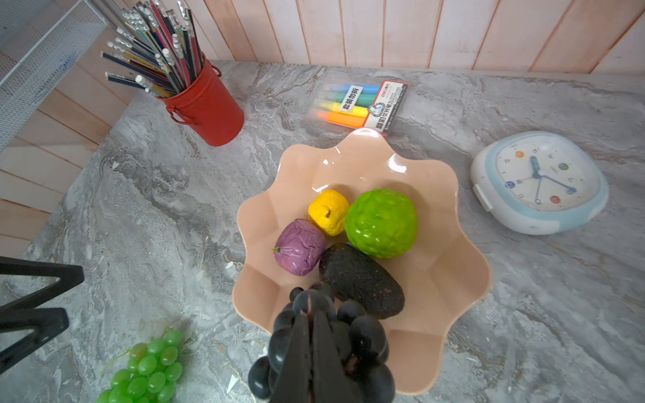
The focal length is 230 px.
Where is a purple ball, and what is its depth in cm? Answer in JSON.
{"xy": [299, 249], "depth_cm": 23.5}
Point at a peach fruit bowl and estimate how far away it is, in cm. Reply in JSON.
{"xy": [442, 272], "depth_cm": 21.8}
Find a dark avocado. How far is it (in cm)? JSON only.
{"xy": [359, 280], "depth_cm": 21.9}
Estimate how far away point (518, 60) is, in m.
0.33
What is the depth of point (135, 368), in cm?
26.4
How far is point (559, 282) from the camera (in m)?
0.22
